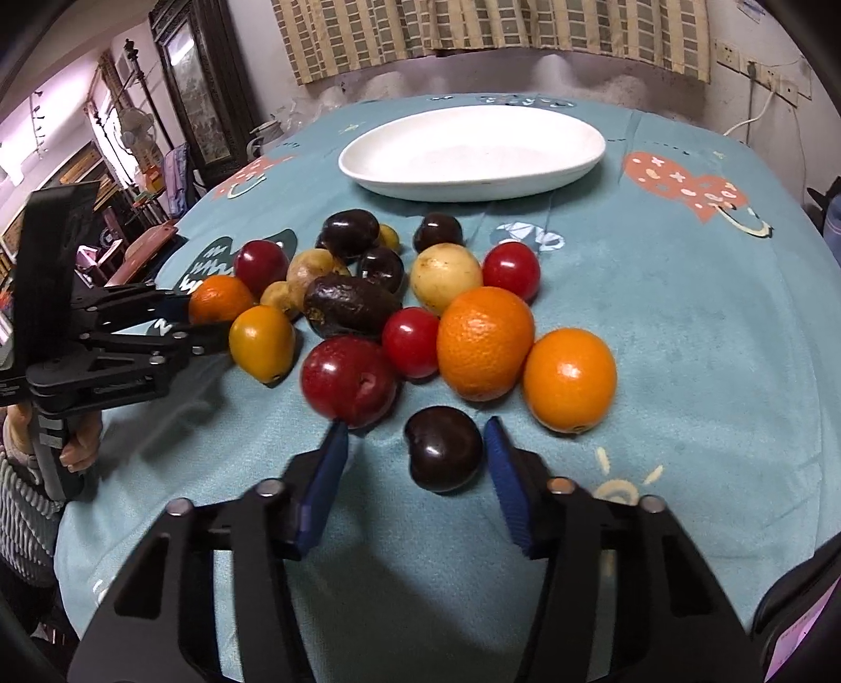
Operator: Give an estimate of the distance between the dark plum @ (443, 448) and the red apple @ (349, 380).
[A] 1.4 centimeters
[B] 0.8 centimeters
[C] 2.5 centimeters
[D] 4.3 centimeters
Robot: [D]
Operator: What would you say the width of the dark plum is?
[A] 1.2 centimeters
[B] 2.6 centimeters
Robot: [B]
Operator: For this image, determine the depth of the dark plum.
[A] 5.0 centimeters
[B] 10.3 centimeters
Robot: [B]
